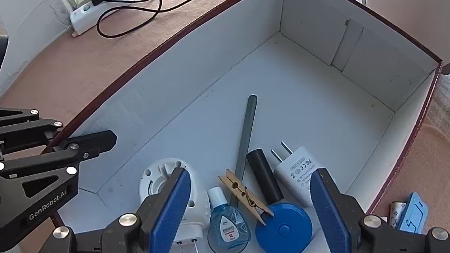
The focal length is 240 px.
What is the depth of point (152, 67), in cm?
17.9
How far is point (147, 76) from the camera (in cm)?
18.0
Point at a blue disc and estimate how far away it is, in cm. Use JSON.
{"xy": [284, 228], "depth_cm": 19.0}
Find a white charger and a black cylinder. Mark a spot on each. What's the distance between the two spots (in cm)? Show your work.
White charger: pixel (297, 167), depth: about 20.7 cm
Black cylinder: pixel (266, 173), depth: about 21.3 cm
Offset in the image plane: about 2.8 cm
Depth offset = 21.3 - 20.7 = 0.6 cm
Total distance = sqrt(offset in the image plane^2 + depth offset^2) = sqrt(2.8^2 + 0.6^2) = 2.9 cm
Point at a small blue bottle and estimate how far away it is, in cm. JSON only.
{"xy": [226, 226], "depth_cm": 18.4}
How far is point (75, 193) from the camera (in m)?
0.120
